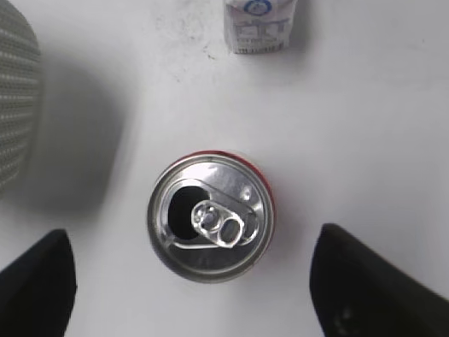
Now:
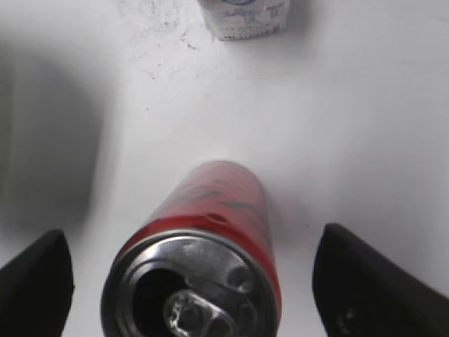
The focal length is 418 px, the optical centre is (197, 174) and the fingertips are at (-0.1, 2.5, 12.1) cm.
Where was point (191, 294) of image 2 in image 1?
[212, 203]
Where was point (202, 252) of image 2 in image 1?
[222, 174]
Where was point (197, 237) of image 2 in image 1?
[219, 163]
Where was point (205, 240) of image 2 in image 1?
[225, 166]
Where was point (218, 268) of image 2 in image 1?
[233, 186]
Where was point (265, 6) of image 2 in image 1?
[274, 19]
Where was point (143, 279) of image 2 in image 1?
[177, 194]
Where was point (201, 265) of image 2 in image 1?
[220, 183]
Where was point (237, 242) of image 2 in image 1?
[250, 167]
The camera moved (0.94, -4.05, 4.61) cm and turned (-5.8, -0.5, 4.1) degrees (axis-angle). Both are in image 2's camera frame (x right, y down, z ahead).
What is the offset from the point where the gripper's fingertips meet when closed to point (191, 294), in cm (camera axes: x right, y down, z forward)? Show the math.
Same point in image 1: (212, 203)
Lens distortion: small
With the camera's turn undone = (212, 203) rotated by (5.8, 0.5, -4.1) degrees = (216, 159)
Shift in y = 159 − 294 = -135 px
Pixels from centre = 159 − 174 = -15 px
Depth = (focal length × move down − pixels from centre × move ahead) / shift = (418 × (-4.05) − (-15) × 4.61) / (-135) = (-1692.9 − (-69.15)) / (-135) = -1623.75 / (-135) = 12.0 cm
Right of the camera = (x − centre x) × depth / focal length = (191 − 197) × 12.0 / 418 = -0.2 cm
Down from the camera = (y − centre y) × depth / focal length = (294 − 174) × 12.0 / 418 = 3.4 cm
From the fingertips = (right, down, depth) − fingertips = (-0.2, 3.4, 12.0) − (-0.1, 2.5, 12.1) = (-0.1, 0.9, -0.1) cm
Between the fingers? yes
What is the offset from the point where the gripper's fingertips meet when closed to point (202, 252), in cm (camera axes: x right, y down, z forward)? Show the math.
Same point in image 1: (222, 174)
Lens distortion: small
With the camera's turn undone = (222, 174) rotated by (5.8, 0.5, -4.1) degrees = (224, 130)
Shift in y = 130 − 252 = -122 px
Pixels from centre = 130 − 174 = -44 px
Depth = (focal length × move down − pixels from centre × move ahead) / shift = (418 × (-4.05) − (-44) × 4.61) / (-122) = (-1692.9 − (-202.84)) / (-122) = -1490.06 / (-122) = 12.2 cm
Right of the camera = (x − centre x) × depth / focal length = (202 − 197) × 12.2 / 418 = 0.1 cm
Down from the camera = (y − centre y) × depth / focal length = (252 − 174) × 12.2 / 418 = 2.3 cm
From the fingertips = (right, down, depth) − fingertips = (0.1, 2.3, 12.2) − (-0.1, 2.5, 12.1) = (0.2, -0.2, 0.1) cm
Between the fingers? yes
